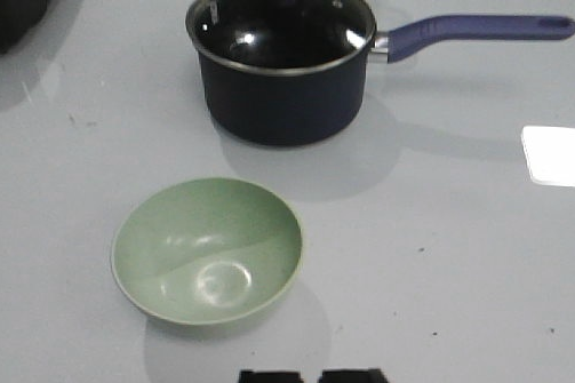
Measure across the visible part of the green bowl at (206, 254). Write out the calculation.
True span ≈ 13.4 cm
Edges: (112, 252), (301, 252)
Span in pixels = 301 - 112 = 189 px
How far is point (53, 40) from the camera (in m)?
0.64
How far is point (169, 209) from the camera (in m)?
0.45
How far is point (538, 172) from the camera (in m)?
0.53
